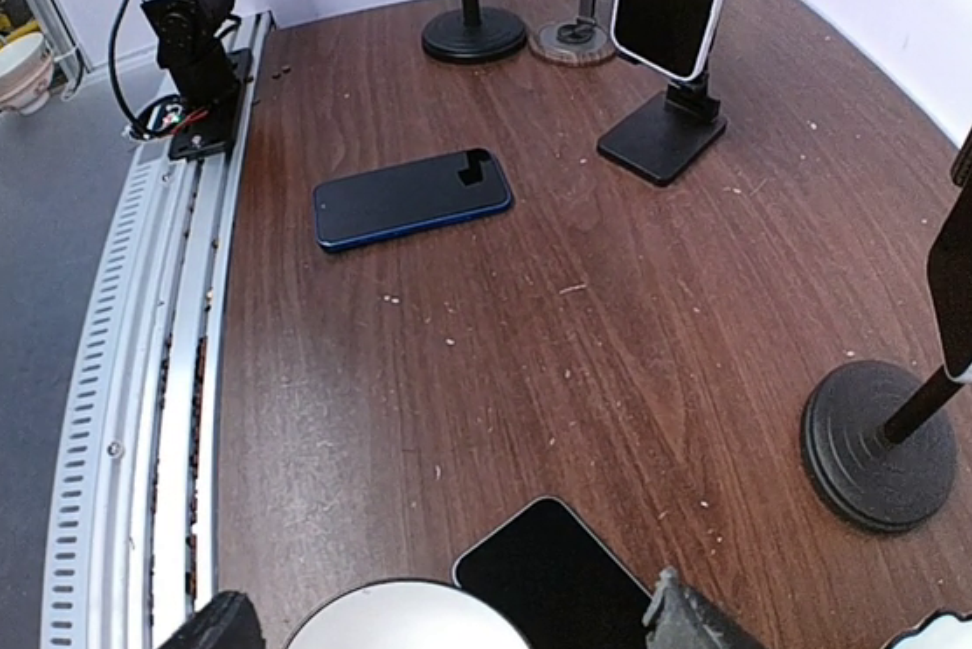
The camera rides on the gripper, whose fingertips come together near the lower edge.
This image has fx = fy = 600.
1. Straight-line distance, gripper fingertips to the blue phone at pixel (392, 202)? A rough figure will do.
15 inches.
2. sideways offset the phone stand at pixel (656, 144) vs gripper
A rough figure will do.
7 inches right.
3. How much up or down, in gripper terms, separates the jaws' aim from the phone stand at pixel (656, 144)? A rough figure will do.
1 inch up.
